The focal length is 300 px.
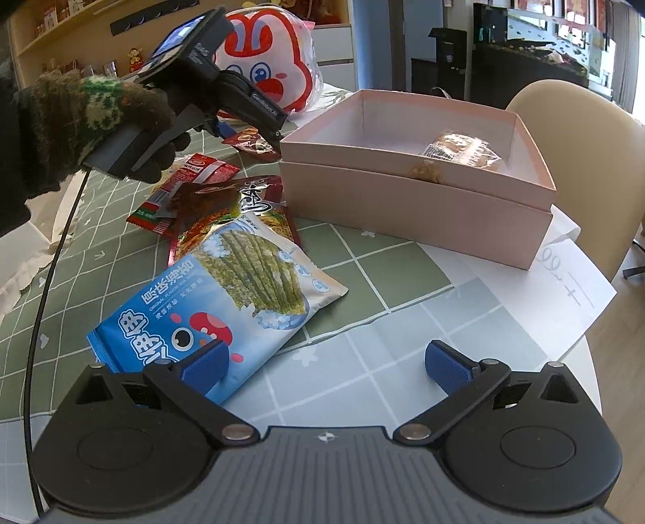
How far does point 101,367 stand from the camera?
0.072 meters

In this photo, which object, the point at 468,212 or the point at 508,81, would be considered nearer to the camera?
the point at 468,212

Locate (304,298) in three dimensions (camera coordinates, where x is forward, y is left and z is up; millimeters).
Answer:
(165, 12, -14)

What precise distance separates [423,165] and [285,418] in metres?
0.165

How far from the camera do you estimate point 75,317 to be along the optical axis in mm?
187

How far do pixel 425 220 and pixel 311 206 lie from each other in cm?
9.0

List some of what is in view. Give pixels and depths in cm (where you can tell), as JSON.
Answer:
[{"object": "beige chair", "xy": [585, 132]}, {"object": "wrapped brown pastry", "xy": [464, 150], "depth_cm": 23.6}, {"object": "blue seaweed snack bag", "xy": [225, 298], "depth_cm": 15.7}, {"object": "pink box", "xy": [416, 201], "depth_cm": 19.2}]

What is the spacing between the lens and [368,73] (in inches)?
116.68

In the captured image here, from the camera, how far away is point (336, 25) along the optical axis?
1084mm

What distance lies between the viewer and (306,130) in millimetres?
232

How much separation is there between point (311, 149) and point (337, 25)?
141.8 cm

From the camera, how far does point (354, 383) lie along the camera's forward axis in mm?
145

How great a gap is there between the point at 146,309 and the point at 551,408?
0.182 metres

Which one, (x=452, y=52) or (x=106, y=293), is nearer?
(x=106, y=293)

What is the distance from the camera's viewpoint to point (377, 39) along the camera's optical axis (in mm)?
2496

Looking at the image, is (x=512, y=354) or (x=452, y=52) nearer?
(x=512, y=354)

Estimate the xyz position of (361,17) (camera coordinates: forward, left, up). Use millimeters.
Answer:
(2472, -408, 2902)

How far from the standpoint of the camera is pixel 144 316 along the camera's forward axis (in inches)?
5.67
